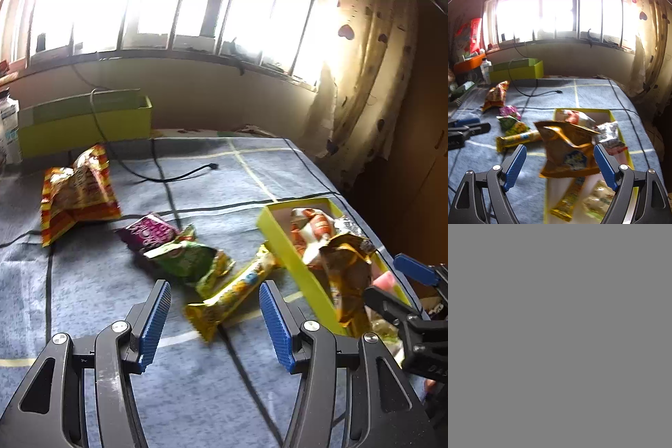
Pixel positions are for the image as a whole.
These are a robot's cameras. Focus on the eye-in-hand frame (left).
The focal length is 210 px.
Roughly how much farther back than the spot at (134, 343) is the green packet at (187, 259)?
approximately 13.1 cm
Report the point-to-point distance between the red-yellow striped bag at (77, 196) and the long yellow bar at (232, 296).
approximately 20.2 cm
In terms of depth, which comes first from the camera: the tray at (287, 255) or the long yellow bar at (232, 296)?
the long yellow bar
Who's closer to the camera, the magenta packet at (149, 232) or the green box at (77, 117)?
the magenta packet
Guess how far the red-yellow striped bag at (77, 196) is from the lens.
approximately 19.9 cm
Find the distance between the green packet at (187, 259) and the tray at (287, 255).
approximately 11.9 cm
